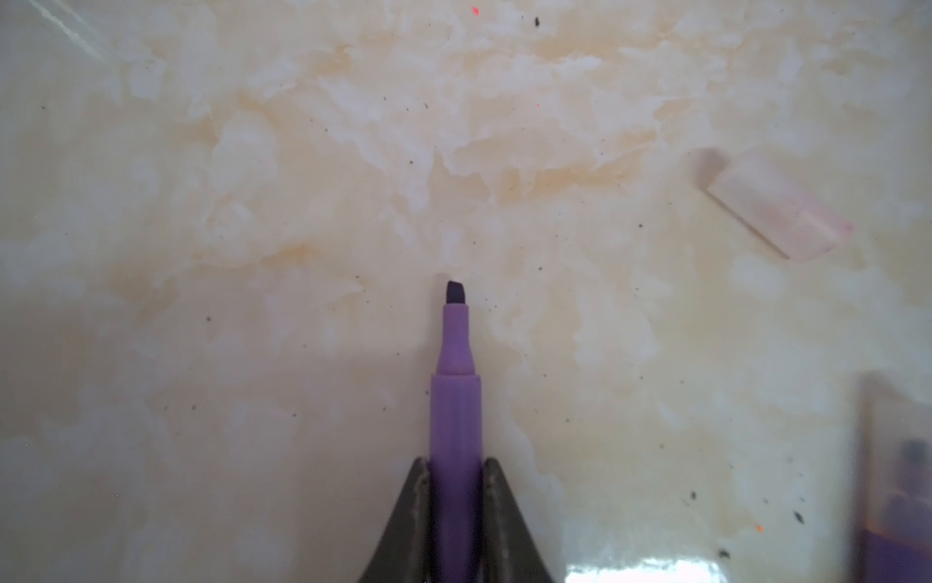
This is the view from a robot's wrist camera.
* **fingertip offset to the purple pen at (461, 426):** 0 cm to the right / 2 cm up / 0 cm forward.
